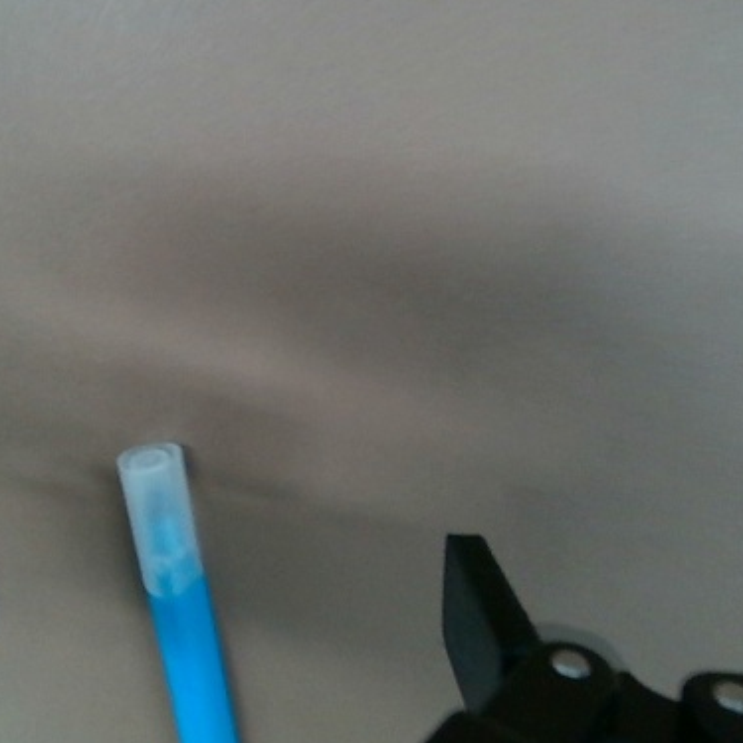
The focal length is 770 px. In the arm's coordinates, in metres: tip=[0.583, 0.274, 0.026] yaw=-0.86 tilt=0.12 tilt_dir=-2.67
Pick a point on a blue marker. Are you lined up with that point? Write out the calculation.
Blue marker: pixel (151, 470)
Going straight down, the gripper lands at: (237, 482)
Gap right in the picture ≈ -0.020 m
Gap up in the picture ≈ 0.006 m
Picture right, in the arm's axes = (cos(yaw), sin(yaw)) = (cos(-0.86), sin(-0.86)) = (0.652, -0.758)
Picture up, in the arm's axes = (-sin(yaw), cos(yaw)) = (0.758, 0.652)
Move = gap right × picture right + gap up × picture up = -0.020 × (0.652, -0.758) + 0.006 × (0.758, 0.652) = (-0.008, 0.019) m
New position = tip + move = (0.583, 0.274) + (-0.008, 0.019) = (0.575, 0.293) m
Distance to move = √((-0.008)² + 0.019²) = 0.021 m
Lined up (within 0.02 m)? 0.021 ≥ 0.02, so no
